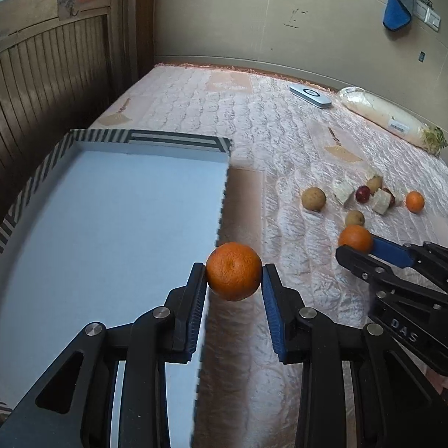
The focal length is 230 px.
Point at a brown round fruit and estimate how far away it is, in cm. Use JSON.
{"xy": [234, 268], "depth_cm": 11.2}
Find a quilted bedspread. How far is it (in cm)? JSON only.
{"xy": [249, 396], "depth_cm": 13.0}
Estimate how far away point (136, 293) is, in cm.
16.7
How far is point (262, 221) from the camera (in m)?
0.227
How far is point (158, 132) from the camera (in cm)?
24.2
